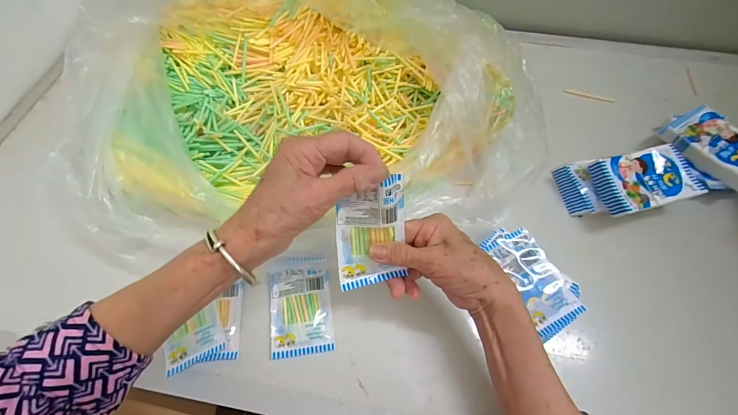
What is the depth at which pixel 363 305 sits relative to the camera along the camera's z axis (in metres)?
0.379

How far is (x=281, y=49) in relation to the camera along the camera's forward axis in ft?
1.480

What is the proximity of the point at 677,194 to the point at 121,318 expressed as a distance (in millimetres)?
552

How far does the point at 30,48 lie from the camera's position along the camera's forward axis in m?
0.543

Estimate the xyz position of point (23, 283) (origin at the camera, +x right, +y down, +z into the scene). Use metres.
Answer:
(-0.440, 0.097, 0.430)

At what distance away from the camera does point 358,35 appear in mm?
449

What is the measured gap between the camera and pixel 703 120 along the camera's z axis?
1.439ft

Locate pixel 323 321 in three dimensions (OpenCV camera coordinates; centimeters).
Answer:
(-4.9, 12.3, 36.5)

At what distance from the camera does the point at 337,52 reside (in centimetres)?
44.6

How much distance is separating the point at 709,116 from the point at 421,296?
0.445m

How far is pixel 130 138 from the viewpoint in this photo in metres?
0.388

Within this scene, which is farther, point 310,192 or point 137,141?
point 137,141

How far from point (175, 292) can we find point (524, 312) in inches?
10.44

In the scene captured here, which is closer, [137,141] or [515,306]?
[515,306]

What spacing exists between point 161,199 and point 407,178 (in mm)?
285

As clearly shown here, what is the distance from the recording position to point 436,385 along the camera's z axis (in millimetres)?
337

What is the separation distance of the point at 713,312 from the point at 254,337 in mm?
503

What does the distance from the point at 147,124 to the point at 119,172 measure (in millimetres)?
63

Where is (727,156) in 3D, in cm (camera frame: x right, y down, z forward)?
(43.8, -6.2, 41.4)

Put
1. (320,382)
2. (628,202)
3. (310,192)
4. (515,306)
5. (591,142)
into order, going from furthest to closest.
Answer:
(591,142) > (628,202) > (320,382) > (515,306) > (310,192)

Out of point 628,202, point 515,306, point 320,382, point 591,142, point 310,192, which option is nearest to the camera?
point 310,192

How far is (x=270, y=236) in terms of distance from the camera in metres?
0.231
